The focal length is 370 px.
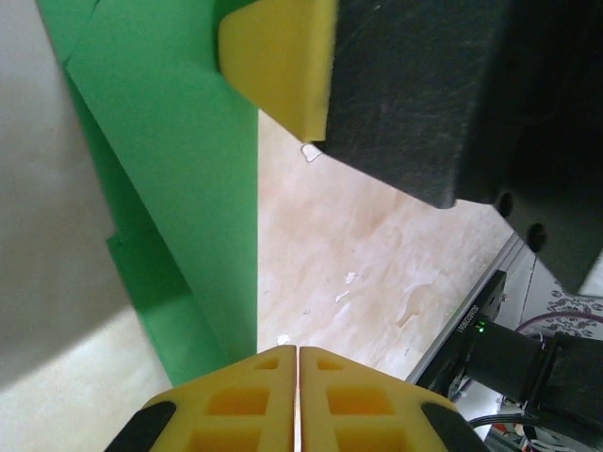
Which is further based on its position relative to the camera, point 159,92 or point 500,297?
point 500,297

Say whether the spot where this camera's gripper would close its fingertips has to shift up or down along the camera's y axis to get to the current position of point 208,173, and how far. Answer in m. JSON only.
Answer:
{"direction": "up", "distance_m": 0.050}

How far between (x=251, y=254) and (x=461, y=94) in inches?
3.10

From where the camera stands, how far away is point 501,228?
0.39 metres

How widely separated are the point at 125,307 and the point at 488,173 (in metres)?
0.10

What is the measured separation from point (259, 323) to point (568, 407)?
289mm

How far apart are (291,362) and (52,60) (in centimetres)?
7.9

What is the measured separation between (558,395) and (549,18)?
0.33m

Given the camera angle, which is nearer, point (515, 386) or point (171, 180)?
point (171, 180)

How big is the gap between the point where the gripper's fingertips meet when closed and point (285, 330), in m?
0.06

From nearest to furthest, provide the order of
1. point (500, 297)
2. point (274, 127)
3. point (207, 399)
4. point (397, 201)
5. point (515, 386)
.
1. point (207, 399)
2. point (274, 127)
3. point (397, 201)
4. point (515, 386)
5. point (500, 297)

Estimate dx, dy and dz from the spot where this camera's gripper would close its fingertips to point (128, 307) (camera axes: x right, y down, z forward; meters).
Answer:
(-0.046, -0.013, 0.006)

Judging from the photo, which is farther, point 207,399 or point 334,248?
point 334,248

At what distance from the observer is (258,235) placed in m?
0.13

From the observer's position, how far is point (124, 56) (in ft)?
0.27

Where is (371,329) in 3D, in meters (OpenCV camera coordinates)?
(0.045, 0.059, 0.218)

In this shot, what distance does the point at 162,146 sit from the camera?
93 mm

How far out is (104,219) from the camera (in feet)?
0.29

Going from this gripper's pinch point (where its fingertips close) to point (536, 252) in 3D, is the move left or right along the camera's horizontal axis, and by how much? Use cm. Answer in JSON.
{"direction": "right", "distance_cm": 5.1}

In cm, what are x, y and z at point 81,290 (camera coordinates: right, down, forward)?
(-5.2, 1.5, 9.0)

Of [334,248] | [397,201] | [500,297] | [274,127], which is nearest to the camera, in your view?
[274,127]

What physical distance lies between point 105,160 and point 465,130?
0.08 meters

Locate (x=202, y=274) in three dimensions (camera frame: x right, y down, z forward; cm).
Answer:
(-2.8, 1.3, 11.0)

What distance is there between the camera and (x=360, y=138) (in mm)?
80

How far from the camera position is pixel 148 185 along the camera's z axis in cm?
9.3

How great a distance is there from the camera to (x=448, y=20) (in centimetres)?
6.6

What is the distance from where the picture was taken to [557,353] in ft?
1.05
